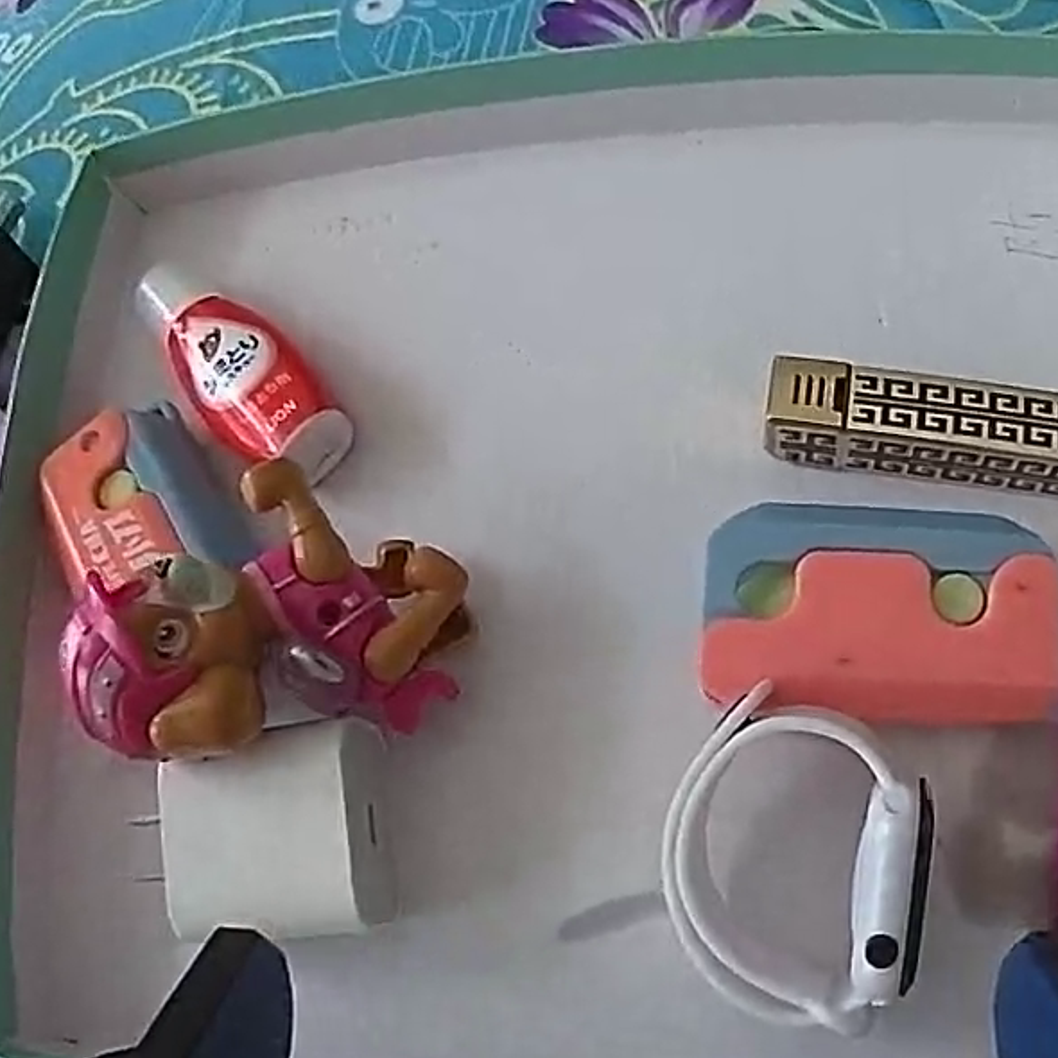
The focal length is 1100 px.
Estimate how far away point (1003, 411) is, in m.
0.21
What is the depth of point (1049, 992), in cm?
10.3
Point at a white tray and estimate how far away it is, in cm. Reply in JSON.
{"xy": [546, 300], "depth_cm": 24.9}
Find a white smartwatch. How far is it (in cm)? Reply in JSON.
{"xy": [764, 979], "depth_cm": 19.2}
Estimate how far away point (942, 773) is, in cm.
21.4
